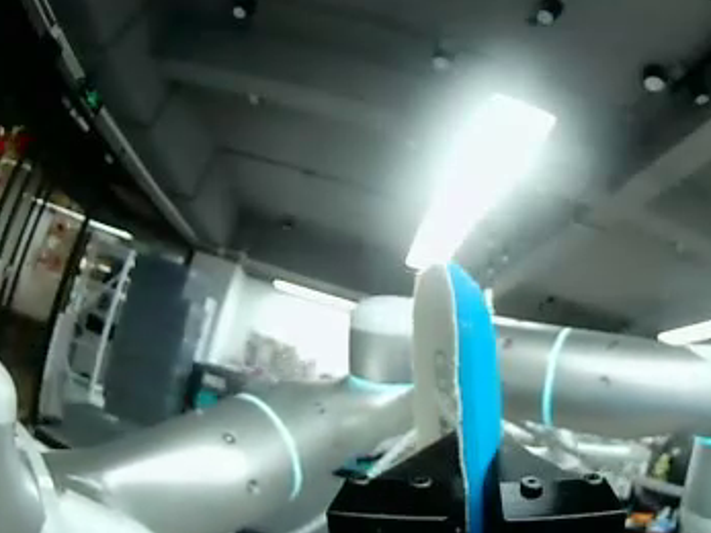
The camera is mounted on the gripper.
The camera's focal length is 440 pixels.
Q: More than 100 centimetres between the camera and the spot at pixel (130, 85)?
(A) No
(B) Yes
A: (B) Yes
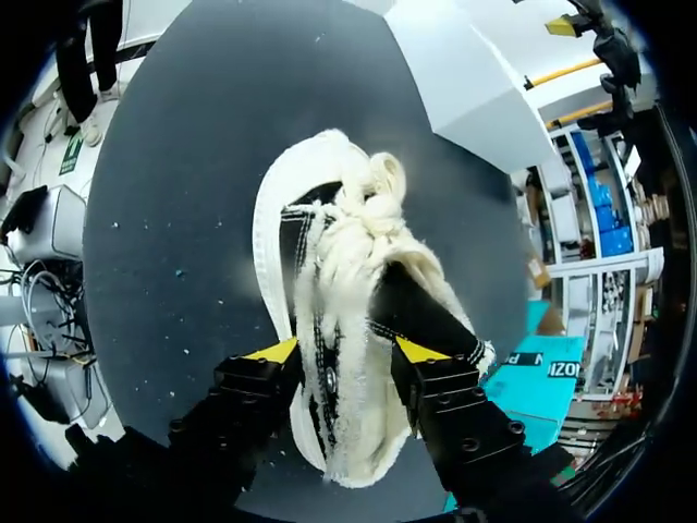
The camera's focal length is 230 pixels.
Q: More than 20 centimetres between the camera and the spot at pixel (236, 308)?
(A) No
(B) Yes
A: (A) No
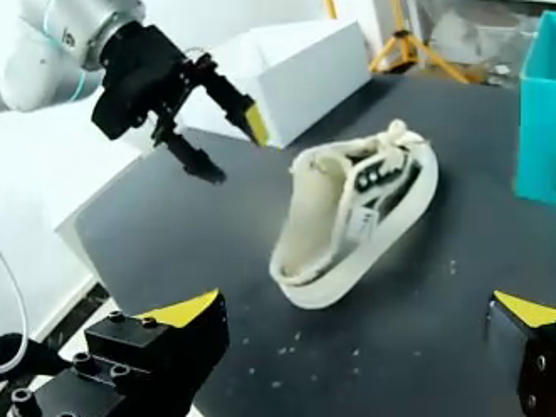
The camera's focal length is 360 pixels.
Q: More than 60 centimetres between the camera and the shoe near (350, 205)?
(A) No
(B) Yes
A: (A) No
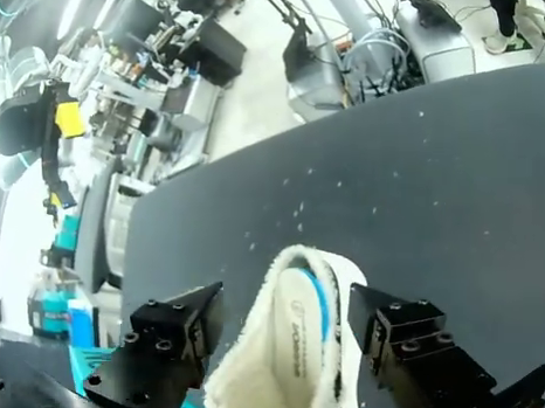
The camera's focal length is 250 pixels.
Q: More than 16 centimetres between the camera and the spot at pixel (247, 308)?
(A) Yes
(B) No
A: (A) Yes
